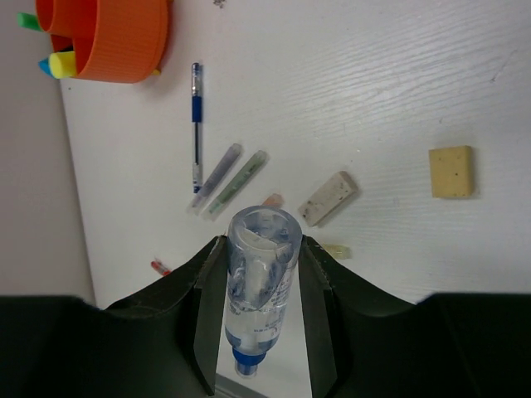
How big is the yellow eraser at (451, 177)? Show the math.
Actual size ≈ 3.1 cm
Opposite edges: (450, 147), (453, 196)
Apparent size = √((453 − 450)² + (196 − 147)²) = 49 px
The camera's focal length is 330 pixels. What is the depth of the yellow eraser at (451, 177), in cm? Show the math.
Depth = focal length × actual size ÷ apparent size = 330 × 3.1 ÷ 49 = 20.9 cm
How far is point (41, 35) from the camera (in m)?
0.652
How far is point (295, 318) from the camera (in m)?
0.322
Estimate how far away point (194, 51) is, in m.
0.372
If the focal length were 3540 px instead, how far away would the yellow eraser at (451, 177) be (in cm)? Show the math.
Depth = focal length × actual size ÷ apparent size = 3540 × 3.1 ÷ 49 = 224.0 cm
